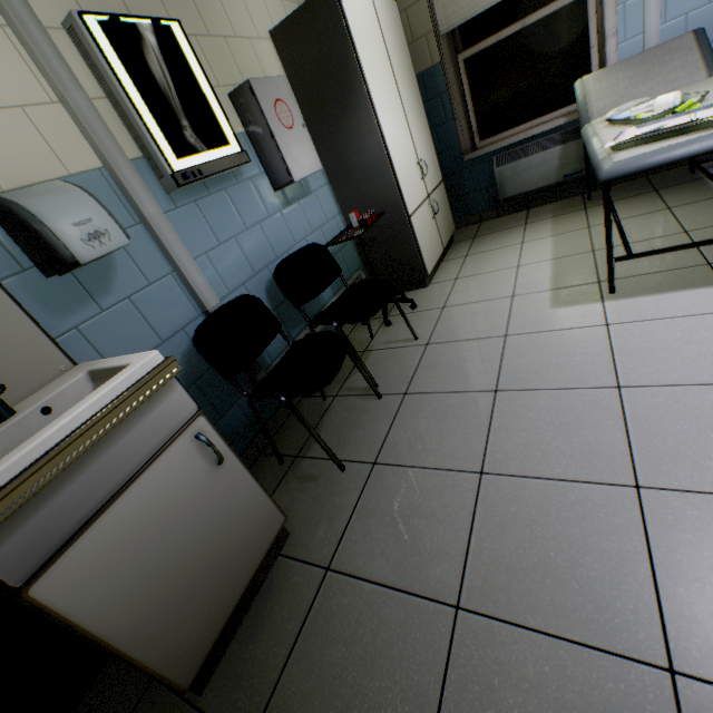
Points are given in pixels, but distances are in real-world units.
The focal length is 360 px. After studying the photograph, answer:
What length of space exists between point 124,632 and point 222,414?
108 cm

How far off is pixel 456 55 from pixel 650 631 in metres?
4.42

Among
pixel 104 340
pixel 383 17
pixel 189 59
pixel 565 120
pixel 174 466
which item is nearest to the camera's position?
pixel 174 466

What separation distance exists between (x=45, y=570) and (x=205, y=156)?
188 centimetres

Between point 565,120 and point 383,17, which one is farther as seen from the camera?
point 565,120

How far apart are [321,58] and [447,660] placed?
329cm

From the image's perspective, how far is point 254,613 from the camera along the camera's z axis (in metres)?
1.33

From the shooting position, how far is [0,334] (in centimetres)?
123

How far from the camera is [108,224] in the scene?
1352mm

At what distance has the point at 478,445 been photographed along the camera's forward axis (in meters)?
1.56

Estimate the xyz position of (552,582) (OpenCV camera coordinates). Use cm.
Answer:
(58, 67, 105)

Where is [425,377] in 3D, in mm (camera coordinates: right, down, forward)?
(408, 123, 2123)

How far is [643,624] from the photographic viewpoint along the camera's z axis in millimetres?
905

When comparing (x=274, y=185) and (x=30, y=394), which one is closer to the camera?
(x=30, y=394)

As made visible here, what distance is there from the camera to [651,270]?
6.94ft

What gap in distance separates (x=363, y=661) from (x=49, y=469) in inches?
39.9

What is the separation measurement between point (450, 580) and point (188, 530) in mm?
864

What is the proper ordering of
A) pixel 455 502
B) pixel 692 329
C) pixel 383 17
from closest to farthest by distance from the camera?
pixel 455 502
pixel 692 329
pixel 383 17

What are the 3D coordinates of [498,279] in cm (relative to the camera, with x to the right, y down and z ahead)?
(111, -61, 280)

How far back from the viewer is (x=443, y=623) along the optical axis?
107 centimetres

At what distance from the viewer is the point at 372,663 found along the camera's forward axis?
106 cm

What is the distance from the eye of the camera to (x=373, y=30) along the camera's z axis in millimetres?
2605
